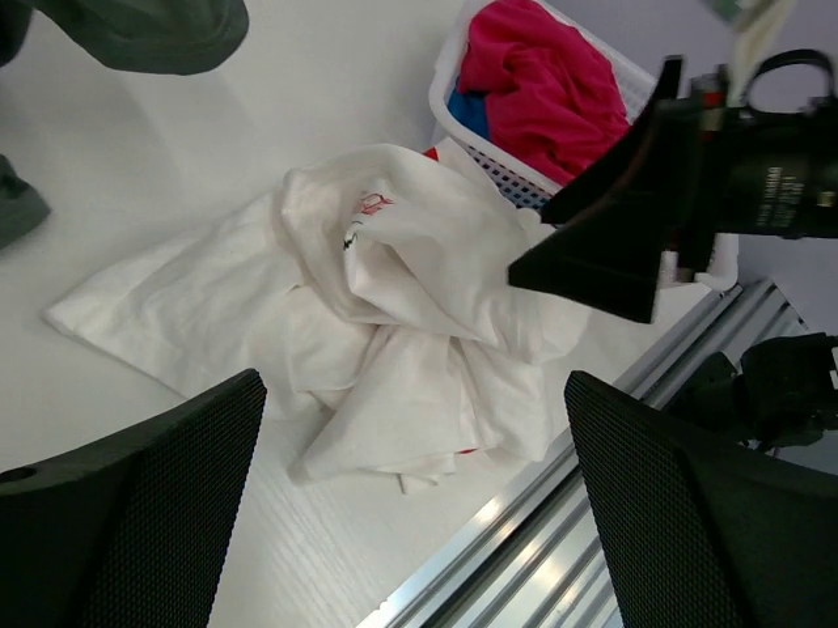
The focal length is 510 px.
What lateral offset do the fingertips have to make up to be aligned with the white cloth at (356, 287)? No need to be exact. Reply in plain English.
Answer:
About 4cm left.
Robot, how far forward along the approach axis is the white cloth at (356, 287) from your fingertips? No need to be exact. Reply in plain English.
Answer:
16cm from the fingertips.
